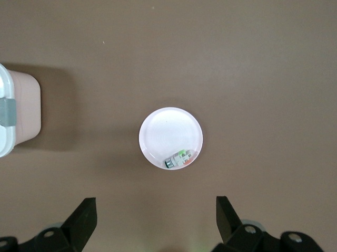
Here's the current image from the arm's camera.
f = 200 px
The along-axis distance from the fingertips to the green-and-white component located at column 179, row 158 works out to 40.6 cm.
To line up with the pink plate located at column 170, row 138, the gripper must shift right.
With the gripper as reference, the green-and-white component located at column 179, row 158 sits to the right.
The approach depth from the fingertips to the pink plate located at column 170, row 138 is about 43.9 cm.
